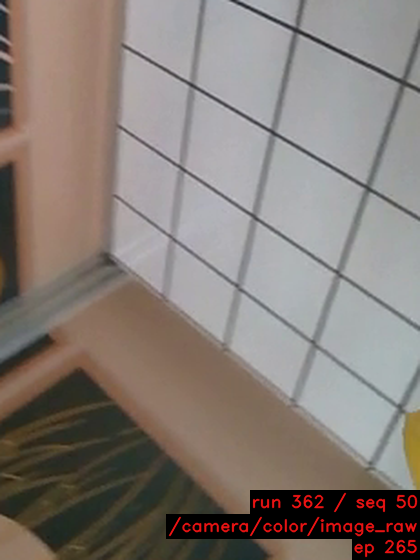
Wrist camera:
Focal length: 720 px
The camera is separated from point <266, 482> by 82 centimeters.
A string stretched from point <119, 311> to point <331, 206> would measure 41 centimeters.
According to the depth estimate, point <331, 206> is 63 centimeters from the camera.
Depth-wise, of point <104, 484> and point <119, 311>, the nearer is point <104, 484>.
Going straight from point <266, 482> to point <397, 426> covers 18 centimeters.
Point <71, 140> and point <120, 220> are 12 centimeters apart.
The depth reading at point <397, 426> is 71 centimeters.
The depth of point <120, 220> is 88 centimeters.
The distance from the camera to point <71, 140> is 80 centimeters.
